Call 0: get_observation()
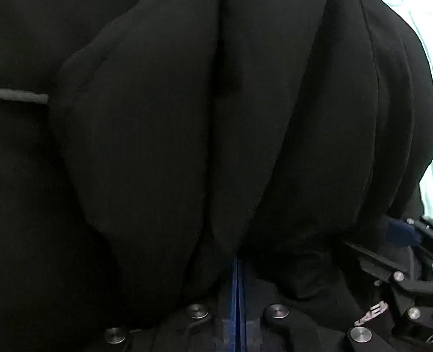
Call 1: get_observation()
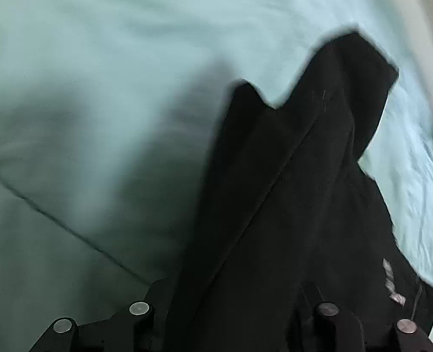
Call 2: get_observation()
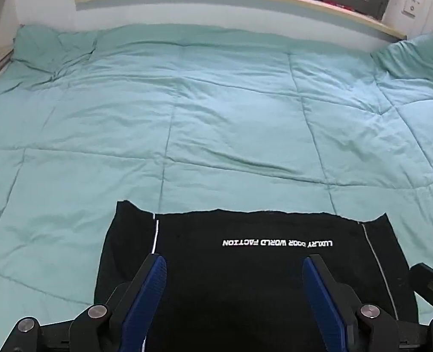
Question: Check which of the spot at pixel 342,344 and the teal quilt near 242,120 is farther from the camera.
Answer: the teal quilt near 242,120

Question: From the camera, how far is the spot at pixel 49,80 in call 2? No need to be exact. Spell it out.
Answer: seventy-six centimetres

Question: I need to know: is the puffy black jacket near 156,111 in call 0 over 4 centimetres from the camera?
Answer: yes

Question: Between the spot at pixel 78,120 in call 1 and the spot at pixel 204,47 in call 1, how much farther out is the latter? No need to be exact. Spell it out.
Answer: seven centimetres

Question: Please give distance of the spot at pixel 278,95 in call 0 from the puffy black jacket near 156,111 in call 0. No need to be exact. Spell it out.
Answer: four centimetres

